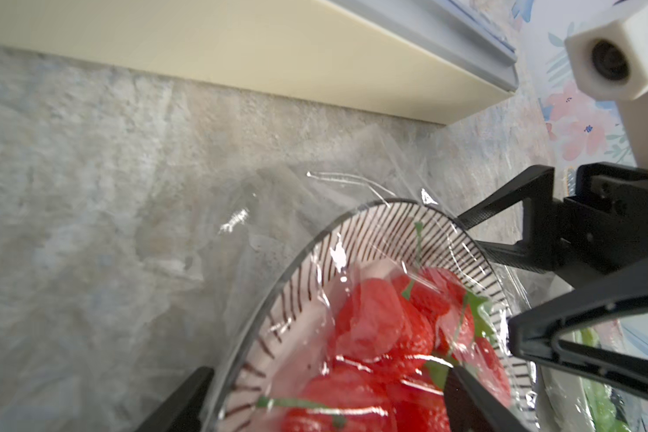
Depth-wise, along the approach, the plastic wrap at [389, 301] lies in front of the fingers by 27 mm.
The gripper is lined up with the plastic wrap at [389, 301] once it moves 23 mm right and 5 mm up.
